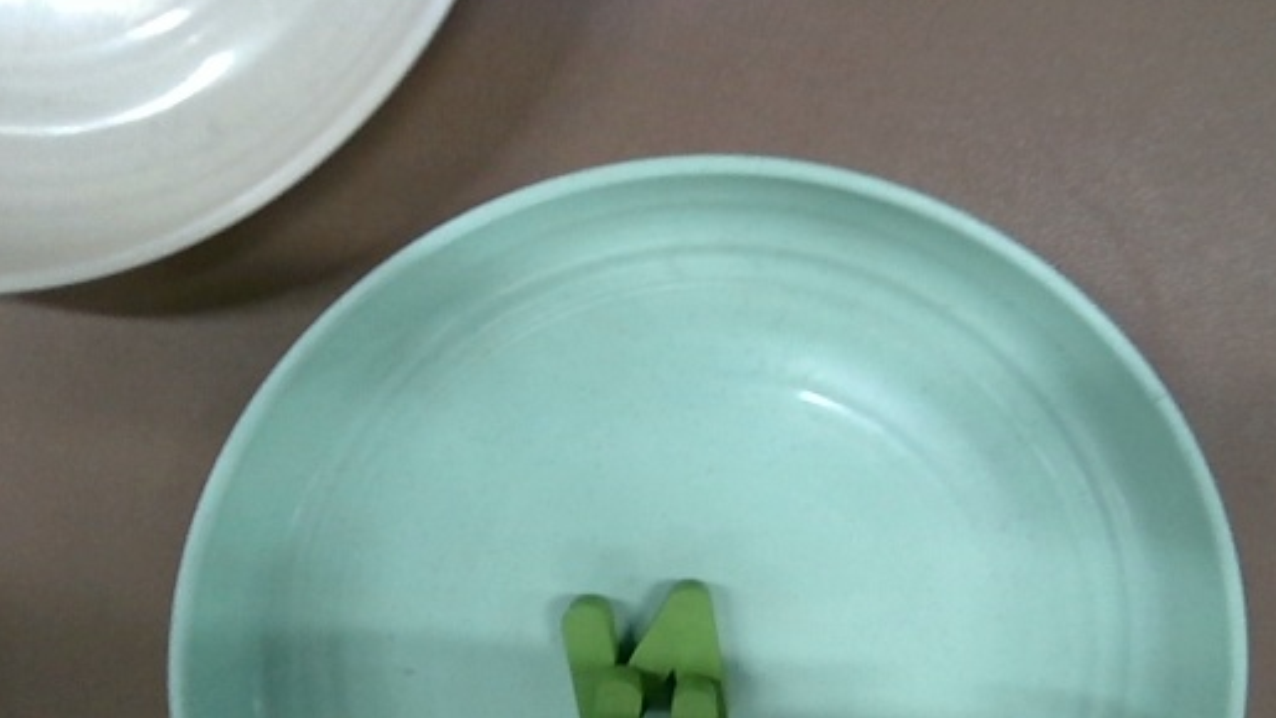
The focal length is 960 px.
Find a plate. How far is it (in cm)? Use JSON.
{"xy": [947, 471], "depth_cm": 19.5}
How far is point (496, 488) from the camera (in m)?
0.19
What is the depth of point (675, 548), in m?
0.20
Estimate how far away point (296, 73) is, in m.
0.17
